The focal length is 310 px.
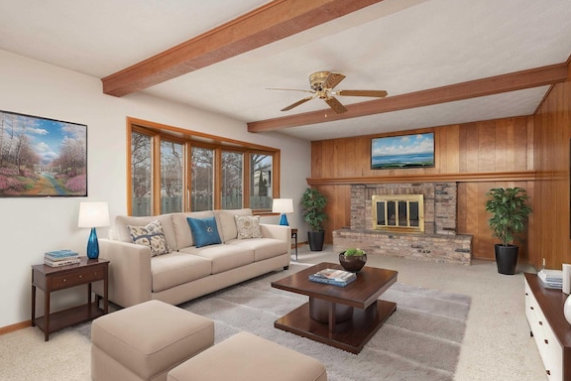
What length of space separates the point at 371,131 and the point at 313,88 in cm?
337

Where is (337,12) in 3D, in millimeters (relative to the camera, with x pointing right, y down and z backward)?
(326, -1112, -1939)

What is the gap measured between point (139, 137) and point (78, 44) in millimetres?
1692

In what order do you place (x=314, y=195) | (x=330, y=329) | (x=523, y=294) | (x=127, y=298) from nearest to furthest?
(x=330, y=329), (x=127, y=298), (x=523, y=294), (x=314, y=195)

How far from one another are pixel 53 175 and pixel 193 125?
199 centimetres

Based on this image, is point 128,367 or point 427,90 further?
point 427,90

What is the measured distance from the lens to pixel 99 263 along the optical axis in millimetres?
2960

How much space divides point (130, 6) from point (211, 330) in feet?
7.33

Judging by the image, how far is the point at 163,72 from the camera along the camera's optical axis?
2.93 meters

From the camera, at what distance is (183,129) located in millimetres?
4518

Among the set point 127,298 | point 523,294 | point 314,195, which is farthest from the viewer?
point 314,195

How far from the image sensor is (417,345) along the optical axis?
2439mm

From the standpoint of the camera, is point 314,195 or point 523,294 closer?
point 523,294

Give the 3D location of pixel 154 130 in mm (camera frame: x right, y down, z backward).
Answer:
(-1821, -834, -4348)

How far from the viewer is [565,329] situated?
5.93ft

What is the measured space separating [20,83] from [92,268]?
72.1 inches

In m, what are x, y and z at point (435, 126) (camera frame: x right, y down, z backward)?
(2.93, -1.25, -6.01)

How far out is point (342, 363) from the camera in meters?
2.21

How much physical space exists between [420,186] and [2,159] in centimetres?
618

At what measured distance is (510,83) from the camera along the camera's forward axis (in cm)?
333

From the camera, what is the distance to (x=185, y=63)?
2725 mm

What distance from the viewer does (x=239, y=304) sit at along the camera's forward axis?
11.1 feet
